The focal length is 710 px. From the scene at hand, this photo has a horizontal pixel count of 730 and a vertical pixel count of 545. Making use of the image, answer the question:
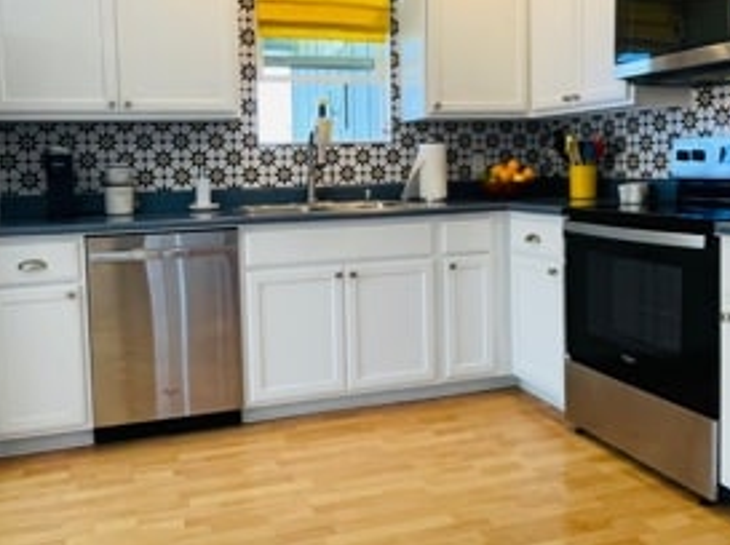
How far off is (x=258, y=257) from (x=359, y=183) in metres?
0.93

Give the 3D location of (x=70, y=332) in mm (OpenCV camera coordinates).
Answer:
(-1192, 229, 2848)

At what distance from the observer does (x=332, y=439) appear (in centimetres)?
303

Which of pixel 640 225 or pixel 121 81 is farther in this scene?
pixel 121 81

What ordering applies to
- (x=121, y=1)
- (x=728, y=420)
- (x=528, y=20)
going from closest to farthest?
1. (x=728, y=420)
2. (x=121, y=1)
3. (x=528, y=20)

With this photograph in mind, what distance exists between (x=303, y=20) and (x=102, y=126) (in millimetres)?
1148

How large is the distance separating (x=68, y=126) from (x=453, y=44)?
193cm

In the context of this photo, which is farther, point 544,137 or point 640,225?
point 544,137

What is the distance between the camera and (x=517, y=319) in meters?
3.43

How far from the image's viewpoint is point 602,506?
2.43 metres

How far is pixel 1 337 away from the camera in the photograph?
277cm

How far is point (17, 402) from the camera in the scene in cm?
282

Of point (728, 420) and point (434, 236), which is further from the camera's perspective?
point (434, 236)

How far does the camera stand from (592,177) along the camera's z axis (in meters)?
3.49

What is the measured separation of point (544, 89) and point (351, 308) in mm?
1492

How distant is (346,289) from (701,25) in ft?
5.73

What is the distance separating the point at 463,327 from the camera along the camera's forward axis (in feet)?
11.2

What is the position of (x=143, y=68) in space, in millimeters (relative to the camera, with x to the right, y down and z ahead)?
(-990, -921, 3038)

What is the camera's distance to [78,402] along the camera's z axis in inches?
114

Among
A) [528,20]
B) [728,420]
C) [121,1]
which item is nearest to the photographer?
[728,420]

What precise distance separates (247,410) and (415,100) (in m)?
1.75

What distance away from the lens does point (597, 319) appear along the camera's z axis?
9.33 feet

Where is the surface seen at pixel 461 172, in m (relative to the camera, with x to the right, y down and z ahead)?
(0.53, -0.58, 3.93)
